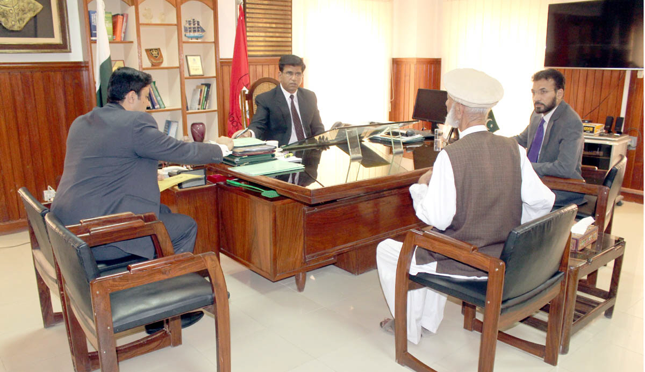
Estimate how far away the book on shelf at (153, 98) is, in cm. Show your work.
Endpoints: (152, 89), (153, 109)
Physical size ≈ 17.5 cm
Apparent size = √((153 − 152)² + (109 − 89)²) = 20 px
Focal length ≈ 510 px
Depth = focal length × physical size ÷ apparent size = 510 × 17.5 ÷ 20 = 446.2 cm
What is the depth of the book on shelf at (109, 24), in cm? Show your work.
Endpoints: (108, 11), (109, 40)
Physical size ≈ 23.5 cm
Apparent size = √((109 − 108)² + (40 − 11)²) = 29 px
Depth = focal length × physical size ÷ apparent size = 510 × 23.5 ÷ 29 = 413.3 cm
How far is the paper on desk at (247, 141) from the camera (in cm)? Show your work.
Endpoints: (233, 145), (265, 141)
Physical size ≈ 17.1 cm
Apparent size = √((265 − 233)² + (145 − 141)²) = 32 px
Depth = focal length × physical size ÷ apparent size = 510 × 17.1 ÷ 32 = 272.5 cm
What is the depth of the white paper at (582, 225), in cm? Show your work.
Endpoints: (590, 216), (574, 234)
Physical size ≈ 11.8 cm
Apparent size = √((590 − 574)² + (234 − 216)²) = 24 px
Depth = focal length × physical size ÷ apparent size = 510 × 11.8 ÷ 24 = 250.8 cm
